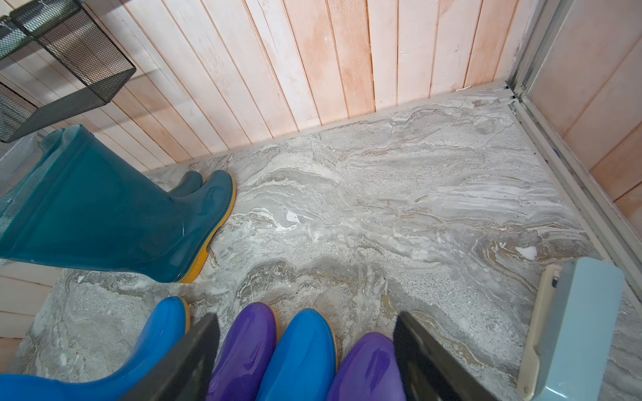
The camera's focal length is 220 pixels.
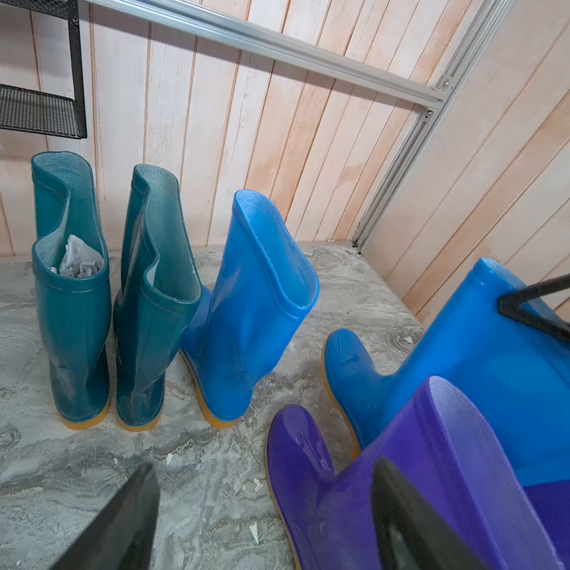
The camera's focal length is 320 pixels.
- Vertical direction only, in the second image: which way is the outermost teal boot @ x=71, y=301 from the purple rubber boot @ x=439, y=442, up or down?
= up
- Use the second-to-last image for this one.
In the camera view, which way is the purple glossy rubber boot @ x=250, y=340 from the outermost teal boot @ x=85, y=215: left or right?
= right
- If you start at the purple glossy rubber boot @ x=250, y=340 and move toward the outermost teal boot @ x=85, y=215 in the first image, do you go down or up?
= up
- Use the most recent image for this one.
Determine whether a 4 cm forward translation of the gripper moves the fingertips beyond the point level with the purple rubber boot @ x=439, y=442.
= No
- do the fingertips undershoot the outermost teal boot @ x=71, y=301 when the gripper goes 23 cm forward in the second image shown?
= No
